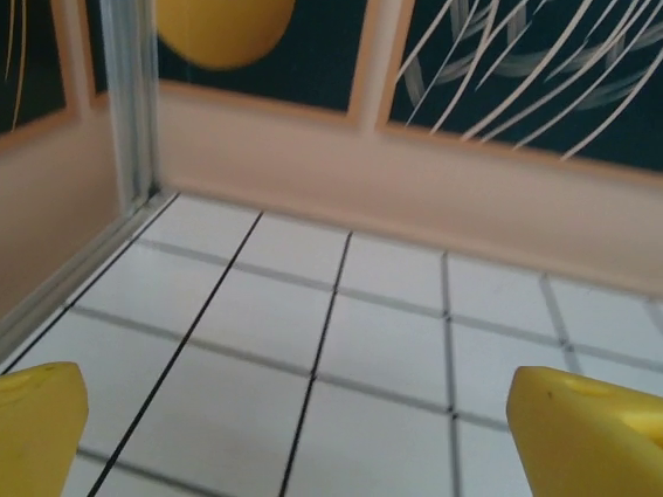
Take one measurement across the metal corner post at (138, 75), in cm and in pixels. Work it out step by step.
Actual size ≈ 5.5 cm
Opposite edges: (106, 77), (157, 74)
Size in the image = √((157 − 106)² + (77 − 74)²) = 51 px
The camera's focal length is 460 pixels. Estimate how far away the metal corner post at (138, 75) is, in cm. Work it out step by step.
Depth = focal length × actual size / size in the image = 460 × 5.5 / 51 = 49.6 cm
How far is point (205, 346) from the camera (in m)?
0.346
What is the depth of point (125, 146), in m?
0.528
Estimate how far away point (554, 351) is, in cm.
38.0
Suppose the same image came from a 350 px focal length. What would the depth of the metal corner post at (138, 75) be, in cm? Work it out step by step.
Depth = focal length × actual size / size in the image = 350 × 5.5 / 51 = 37.7 cm
